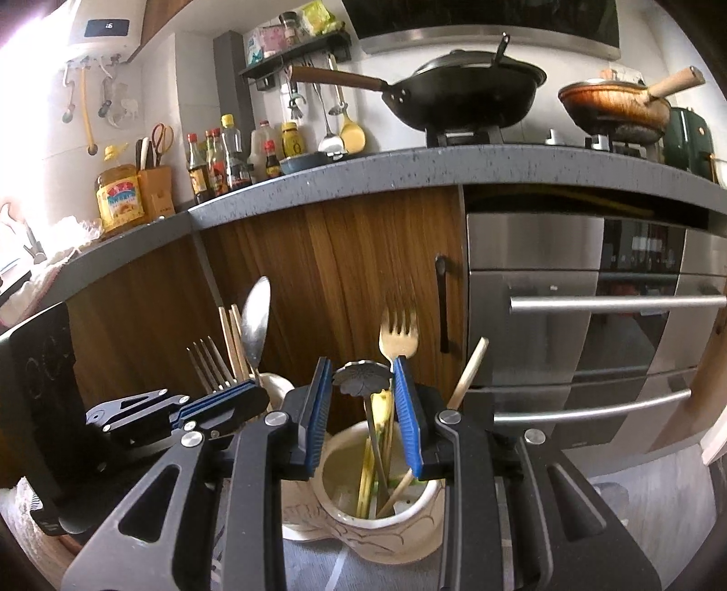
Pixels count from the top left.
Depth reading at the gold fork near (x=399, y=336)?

around 18.6 centimeters

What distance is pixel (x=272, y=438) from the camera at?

around 7.1 centimeters

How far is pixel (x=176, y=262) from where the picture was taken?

around 42.8 centimeters

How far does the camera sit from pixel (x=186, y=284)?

around 45.3 centimeters

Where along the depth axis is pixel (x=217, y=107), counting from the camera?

around 77.2 centimeters

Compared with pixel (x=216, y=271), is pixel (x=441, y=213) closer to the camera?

yes

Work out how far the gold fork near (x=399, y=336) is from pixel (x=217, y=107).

around 110.4 centimeters

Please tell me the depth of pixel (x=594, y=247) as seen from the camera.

around 27.1 centimeters

